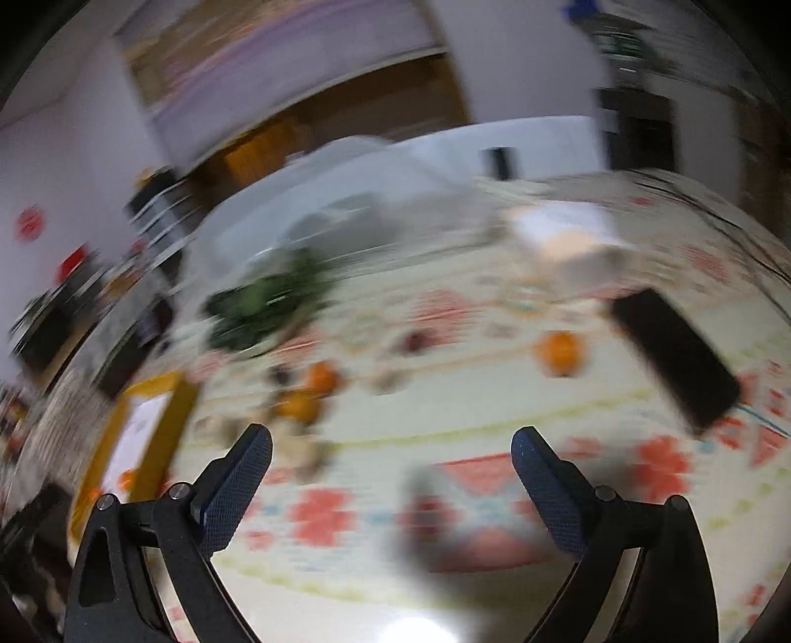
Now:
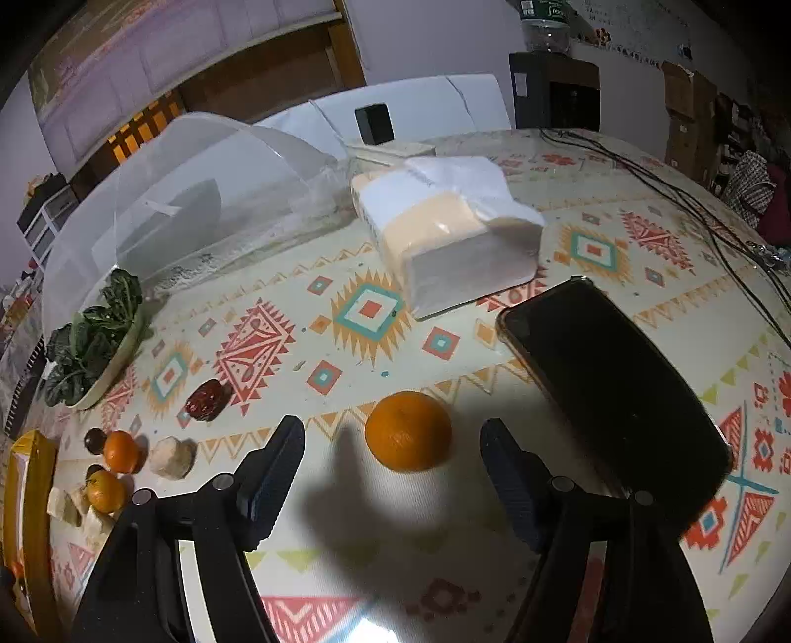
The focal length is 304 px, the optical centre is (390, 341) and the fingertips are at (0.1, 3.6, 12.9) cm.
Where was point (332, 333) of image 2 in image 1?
[505, 308]
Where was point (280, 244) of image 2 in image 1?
[442, 251]
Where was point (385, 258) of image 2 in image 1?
[538, 265]
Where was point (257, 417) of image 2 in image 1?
[464, 352]
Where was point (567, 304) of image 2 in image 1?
[644, 299]
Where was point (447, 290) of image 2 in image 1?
[578, 287]
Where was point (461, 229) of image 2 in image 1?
[588, 250]
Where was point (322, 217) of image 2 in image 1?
[475, 236]
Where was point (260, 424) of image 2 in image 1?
[471, 355]
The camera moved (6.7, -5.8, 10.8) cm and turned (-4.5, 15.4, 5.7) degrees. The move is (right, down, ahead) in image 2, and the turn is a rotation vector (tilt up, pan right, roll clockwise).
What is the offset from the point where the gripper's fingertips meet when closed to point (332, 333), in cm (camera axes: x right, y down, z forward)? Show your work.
Match in image 1: (505, 308)
Lens distortion: too large to triangulate
Depth by eye ≈ 19.5 cm
Right of the camera = (x - centre x) × depth / focal length = (332 - 390) × 19.5 / 304 = -3.7 cm
Down from the camera = (y - centre y) × depth / focal length = (333 - 341) × 19.5 / 304 = -0.5 cm
From the fingertips = (right, down, depth) - fingertips = (-3.7, -0.5, 19.5) - (0.1, 3.6, 12.9) = (-3.8, -4.1, 6.6) cm
Between the fingers? no
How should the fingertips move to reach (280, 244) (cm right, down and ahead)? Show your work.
Match in image 1: (442, 251)
Lens distortion: too large to triangulate
Depth by eye ≈ 27.9 cm
Right of the camera ≈ -11.1 cm
Down from the camera ≈ -9.8 cm
From the fingertips = (right, down, depth) - fingertips = (-11.1, -9.8, 27.9) - (0.1, 3.6, 12.9) = (-11.2, -13.4, 15.0) cm
Between the fingers? no
